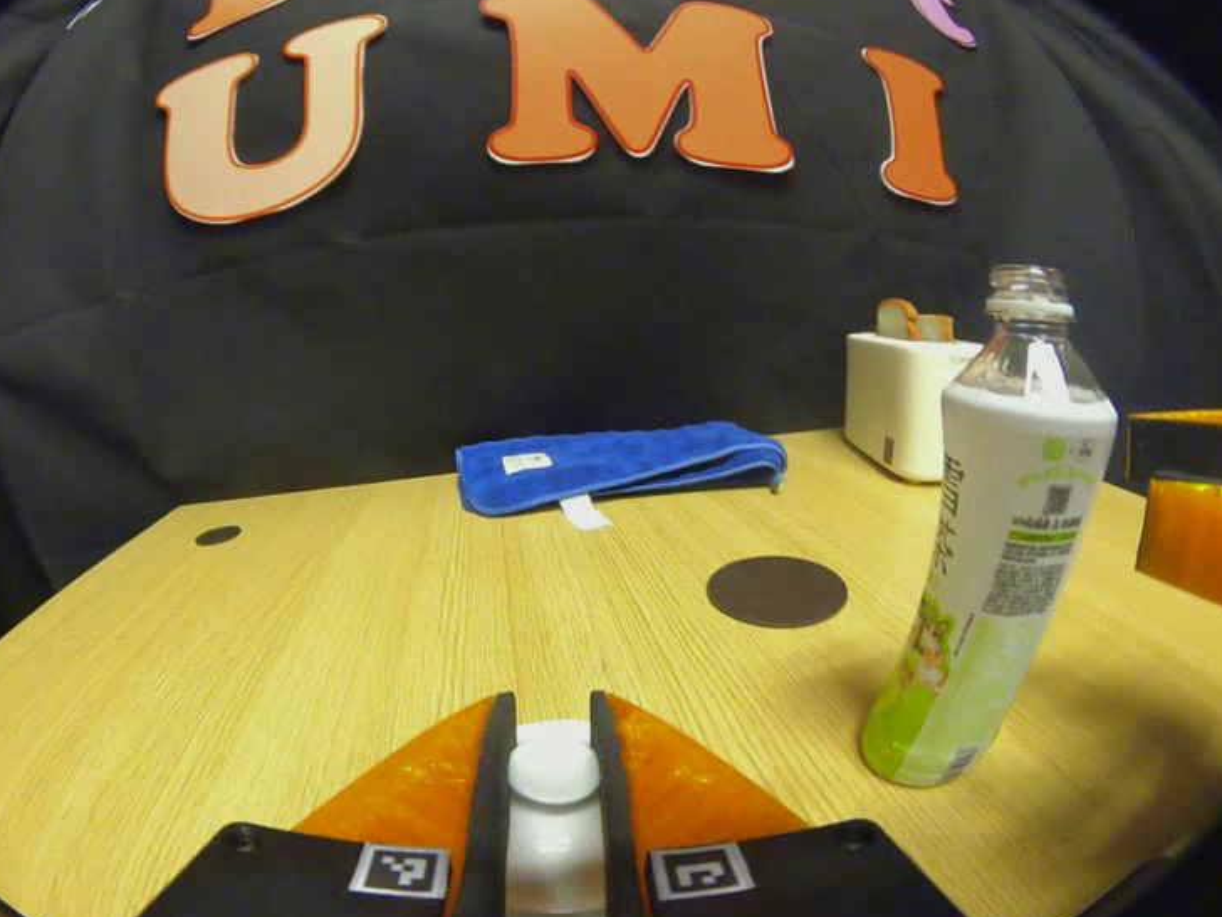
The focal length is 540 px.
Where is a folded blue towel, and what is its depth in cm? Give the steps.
Pixel: (621, 464)
Endpoints: (459, 482), (781, 448)
Span in pixels = √((781 − 459)² + (482 − 448)²) = 324 px
Real span ≈ 34.5 cm
Depth = focal length × real span / span in pixels = 540 × 34.5 / 324 = 57.5 cm
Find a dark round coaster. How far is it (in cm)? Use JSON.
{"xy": [776, 592], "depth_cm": 33.2}
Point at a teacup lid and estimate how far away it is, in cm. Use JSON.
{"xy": [556, 775], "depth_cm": 10.7}
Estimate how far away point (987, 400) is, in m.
0.111
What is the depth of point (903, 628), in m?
0.263
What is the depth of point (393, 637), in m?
0.329
